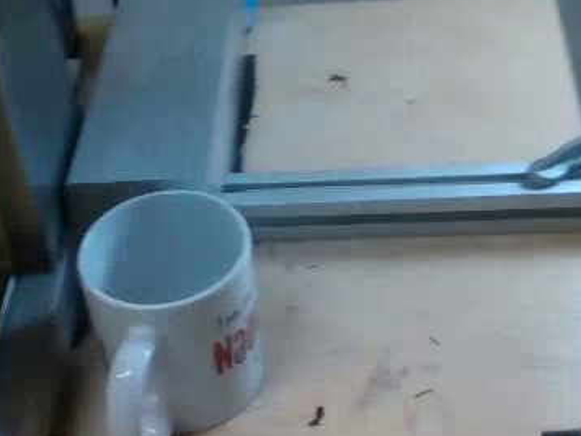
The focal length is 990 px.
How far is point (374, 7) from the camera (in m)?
0.771
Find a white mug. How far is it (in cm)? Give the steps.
Pixel: (167, 258)
Edge pixels: (153, 193), (198, 430)
Apparent size = √((198 − 153)² + (430 − 193)²) = 241 px
Actual size ≈ 12.1 cm
Distance = focal length × actual size ÷ apparent size = 990 × 12.1 ÷ 241 = 49.7 cm
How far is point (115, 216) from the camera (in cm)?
48.5
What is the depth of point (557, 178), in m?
0.562
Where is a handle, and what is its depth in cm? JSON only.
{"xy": [139, 417], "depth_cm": 43.7}
